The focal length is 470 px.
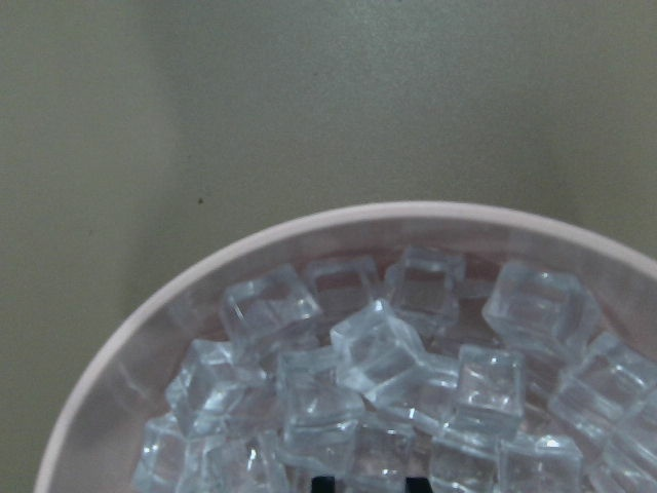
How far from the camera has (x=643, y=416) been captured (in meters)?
0.136

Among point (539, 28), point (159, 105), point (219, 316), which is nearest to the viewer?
point (219, 316)

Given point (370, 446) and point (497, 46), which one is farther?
point (497, 46)

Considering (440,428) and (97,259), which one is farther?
(97,259)

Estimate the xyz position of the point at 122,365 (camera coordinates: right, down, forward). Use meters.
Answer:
(-0.053, 0.031, 0.123)

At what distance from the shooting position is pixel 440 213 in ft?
0.344

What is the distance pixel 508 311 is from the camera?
0.140 metres

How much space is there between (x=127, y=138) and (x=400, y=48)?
4.99 inches

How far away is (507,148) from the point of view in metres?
0.197

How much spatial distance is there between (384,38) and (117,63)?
119 millimetres

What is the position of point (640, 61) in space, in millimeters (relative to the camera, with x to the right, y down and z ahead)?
(124, -73, 189)

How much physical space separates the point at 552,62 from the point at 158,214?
18.0 cm

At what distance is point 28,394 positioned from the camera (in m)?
0.229

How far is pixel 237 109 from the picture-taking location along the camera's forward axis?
0.683 ft

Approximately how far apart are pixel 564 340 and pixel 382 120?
0.370 feet

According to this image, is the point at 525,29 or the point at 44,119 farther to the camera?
the point at 44,119

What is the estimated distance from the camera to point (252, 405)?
6.11 inches

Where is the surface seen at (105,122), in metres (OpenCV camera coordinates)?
(-0.102, -0.056, 0.215)

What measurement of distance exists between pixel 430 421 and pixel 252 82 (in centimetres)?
15.4

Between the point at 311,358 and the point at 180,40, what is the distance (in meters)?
0.151

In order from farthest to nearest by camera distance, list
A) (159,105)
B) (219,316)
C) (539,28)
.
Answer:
(159,105) > (539,28) > (219,316)

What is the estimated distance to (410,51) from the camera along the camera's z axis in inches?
7.80

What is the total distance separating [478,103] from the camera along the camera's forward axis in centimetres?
19.7
